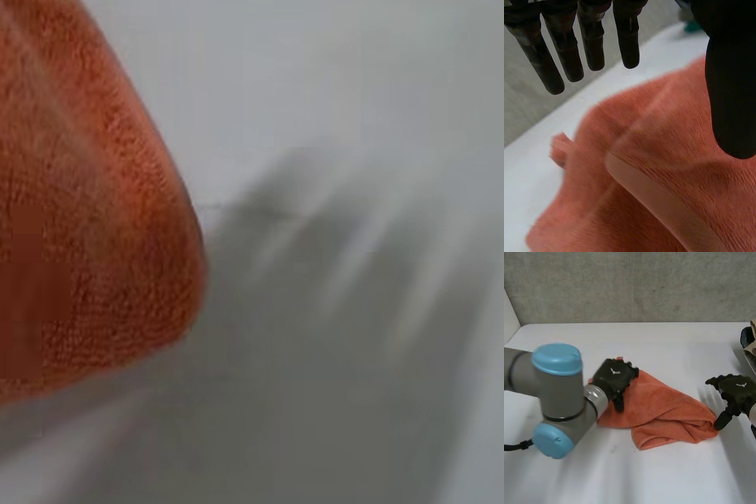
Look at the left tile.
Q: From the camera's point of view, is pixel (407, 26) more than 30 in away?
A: Nope.
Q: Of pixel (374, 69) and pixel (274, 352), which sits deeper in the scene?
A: pixel (374, 69)
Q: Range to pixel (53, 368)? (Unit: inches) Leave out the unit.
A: 6.5
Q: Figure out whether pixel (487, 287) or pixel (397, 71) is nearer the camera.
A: pixel (487, 287)
